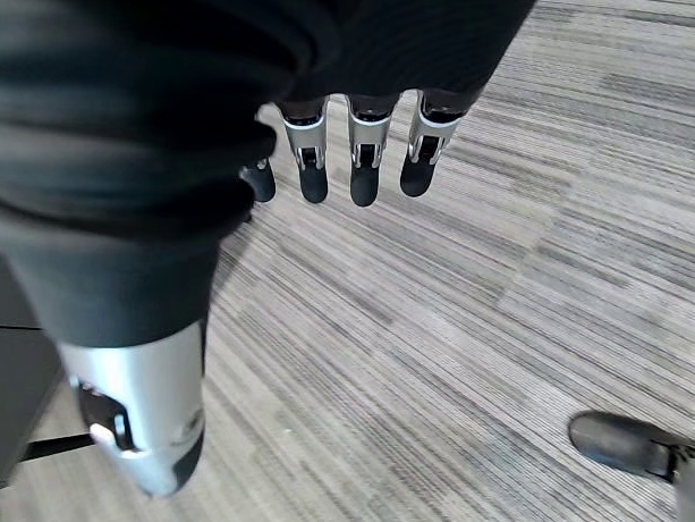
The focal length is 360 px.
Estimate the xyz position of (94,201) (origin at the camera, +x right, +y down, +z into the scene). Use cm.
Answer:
(-3.2, -0.8, 4.5)

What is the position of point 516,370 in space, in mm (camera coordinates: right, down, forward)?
(251, 163, 532)

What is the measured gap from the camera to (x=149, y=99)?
0.143 feet

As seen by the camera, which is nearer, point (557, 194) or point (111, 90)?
point (111, 90)

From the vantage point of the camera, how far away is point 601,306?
50.6cm

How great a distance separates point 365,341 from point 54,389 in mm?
549

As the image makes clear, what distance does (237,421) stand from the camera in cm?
74.4

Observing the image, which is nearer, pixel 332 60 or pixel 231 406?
pixel 332 60

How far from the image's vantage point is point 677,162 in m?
0.51

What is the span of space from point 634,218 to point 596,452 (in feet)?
1.05

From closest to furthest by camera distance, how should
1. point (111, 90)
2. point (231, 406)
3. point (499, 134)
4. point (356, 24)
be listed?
point (111, 90) → point (356, 24) → point (499, 134) → point (231, 406)

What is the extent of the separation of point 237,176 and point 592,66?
74.0 centimetres

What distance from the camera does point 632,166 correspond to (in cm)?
53.5

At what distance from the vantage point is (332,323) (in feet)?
2.29

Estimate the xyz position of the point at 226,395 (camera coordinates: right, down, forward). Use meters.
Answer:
(-0.272, 0.303, 0.778)

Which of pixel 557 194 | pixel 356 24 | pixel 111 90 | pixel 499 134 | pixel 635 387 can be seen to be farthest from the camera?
pixel 499 134

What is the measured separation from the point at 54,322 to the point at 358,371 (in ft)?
2.05

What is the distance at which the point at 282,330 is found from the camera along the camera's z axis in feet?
2.46

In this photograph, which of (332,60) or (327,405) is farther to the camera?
(327,405)

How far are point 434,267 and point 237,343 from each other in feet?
1.56

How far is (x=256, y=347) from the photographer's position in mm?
773

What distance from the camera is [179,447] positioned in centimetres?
7.4

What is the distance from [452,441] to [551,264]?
0.31 metres
